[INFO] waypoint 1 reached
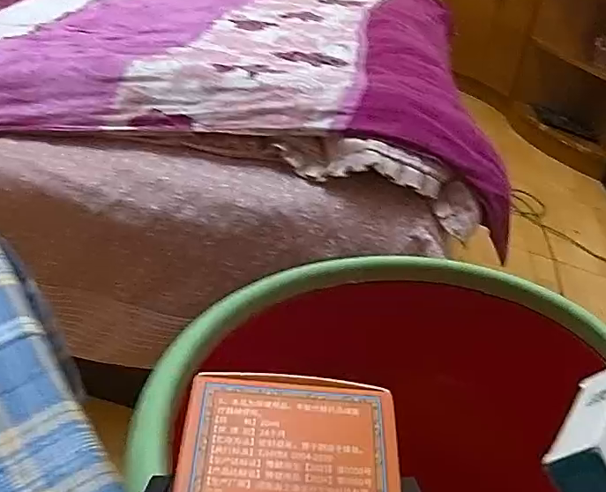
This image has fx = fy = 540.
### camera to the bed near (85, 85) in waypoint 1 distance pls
26.2 inches.

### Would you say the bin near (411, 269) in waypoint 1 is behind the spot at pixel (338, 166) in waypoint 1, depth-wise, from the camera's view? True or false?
False.

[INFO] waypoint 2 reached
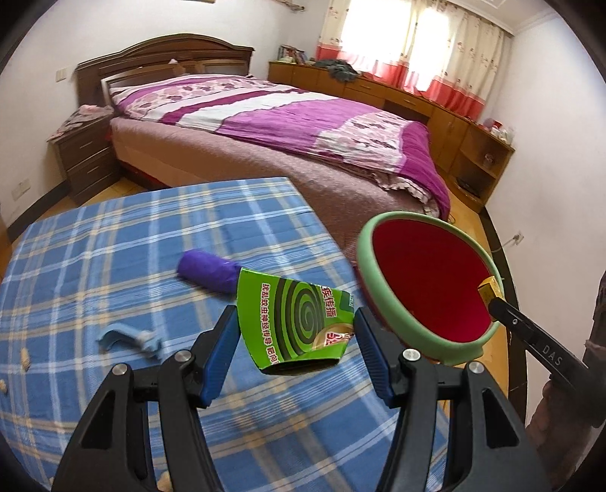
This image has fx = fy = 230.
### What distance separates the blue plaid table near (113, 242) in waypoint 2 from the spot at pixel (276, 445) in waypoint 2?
12.1 inches.

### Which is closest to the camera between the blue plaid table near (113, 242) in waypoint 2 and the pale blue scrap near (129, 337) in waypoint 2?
The pale blue scrap.

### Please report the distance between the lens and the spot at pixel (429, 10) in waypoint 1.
62.9 inches.

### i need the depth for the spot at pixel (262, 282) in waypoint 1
10.2 inches.

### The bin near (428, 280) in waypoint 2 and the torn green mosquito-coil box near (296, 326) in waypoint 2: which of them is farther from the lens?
The bin.

